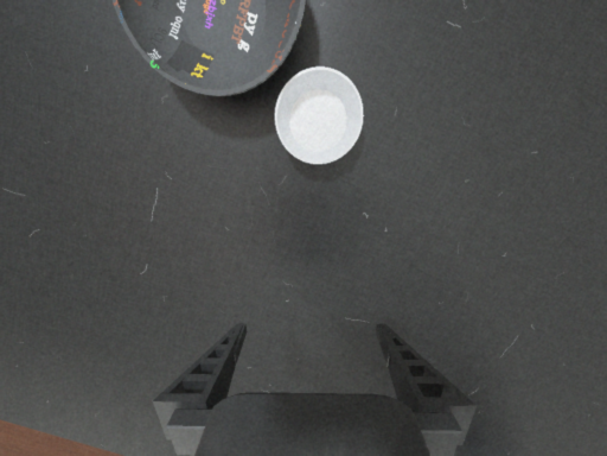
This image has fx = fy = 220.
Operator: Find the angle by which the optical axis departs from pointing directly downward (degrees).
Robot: 17°
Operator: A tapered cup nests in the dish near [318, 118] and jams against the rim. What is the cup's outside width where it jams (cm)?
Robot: 5.3cm
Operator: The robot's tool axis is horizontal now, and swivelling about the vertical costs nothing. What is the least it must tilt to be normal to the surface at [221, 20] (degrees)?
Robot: 90°
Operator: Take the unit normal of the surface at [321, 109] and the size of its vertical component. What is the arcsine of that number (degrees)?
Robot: 90°
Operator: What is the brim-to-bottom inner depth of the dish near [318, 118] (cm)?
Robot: 1.3cm
